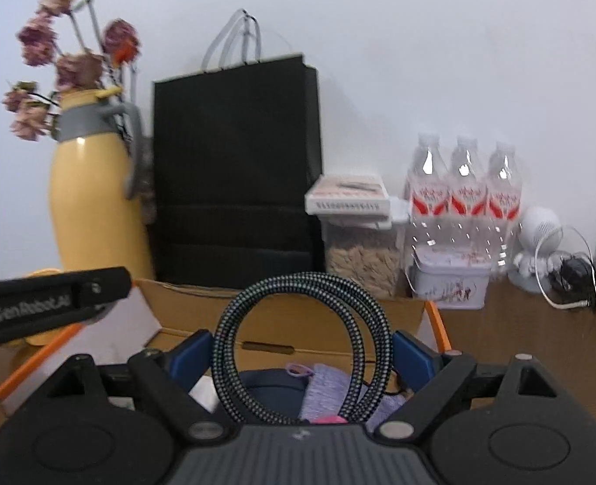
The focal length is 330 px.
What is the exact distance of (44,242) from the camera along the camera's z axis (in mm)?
738

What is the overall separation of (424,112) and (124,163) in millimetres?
439

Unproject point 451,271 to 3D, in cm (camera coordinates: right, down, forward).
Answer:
(19.5, 3.6, 38.1)

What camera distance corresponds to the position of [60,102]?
0.323 metres

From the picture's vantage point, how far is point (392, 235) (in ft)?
1.289

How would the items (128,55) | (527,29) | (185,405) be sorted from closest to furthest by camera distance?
(185,405) < (128,55) < (527,29)

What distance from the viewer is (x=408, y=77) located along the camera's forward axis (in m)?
0.437

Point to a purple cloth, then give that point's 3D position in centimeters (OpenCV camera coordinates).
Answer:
(328, 389), at (2.0, 9.8, 20.3)

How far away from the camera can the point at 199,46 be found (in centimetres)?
48.6

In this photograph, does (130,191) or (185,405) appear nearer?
(185,405)

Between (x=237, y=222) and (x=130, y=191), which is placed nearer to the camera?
(x=130, y=191)

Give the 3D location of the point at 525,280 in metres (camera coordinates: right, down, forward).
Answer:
(0.371, 0.057, 0.433)

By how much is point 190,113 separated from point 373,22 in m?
0.316

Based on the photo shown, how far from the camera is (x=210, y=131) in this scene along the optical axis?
42.8cm

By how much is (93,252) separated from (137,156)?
0.438 feet

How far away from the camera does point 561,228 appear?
0.385m

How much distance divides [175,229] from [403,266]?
1.134 ft

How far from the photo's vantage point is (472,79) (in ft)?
1.348

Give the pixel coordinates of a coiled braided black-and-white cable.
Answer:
(303, 288)
